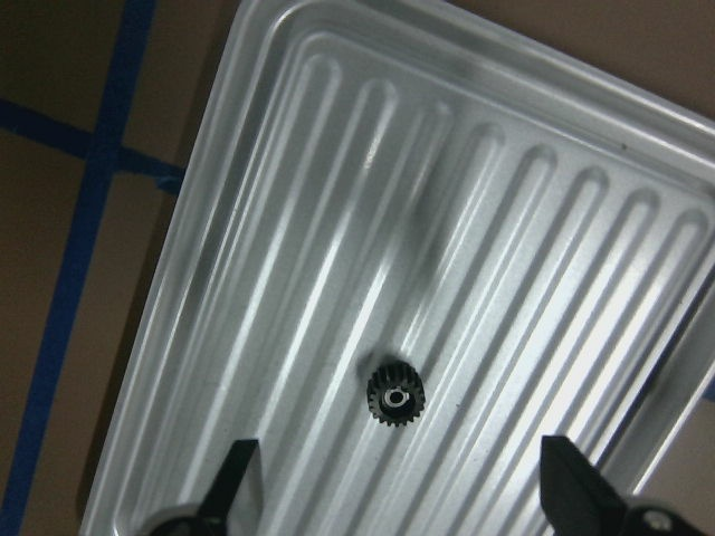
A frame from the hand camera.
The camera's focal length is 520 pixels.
Would you say the bearing gear @ (396, 391) is wider than 4 cm? Reply YES or NO. Answer: NO
